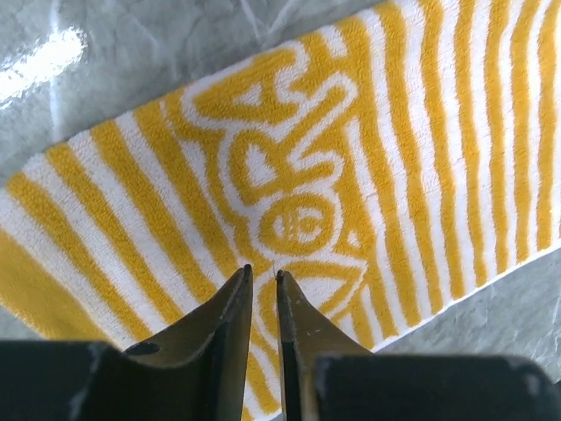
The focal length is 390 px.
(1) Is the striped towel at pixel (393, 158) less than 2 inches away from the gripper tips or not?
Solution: No
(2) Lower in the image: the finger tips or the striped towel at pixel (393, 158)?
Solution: The finger tips
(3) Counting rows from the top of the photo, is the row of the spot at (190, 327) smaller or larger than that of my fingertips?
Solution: Larger
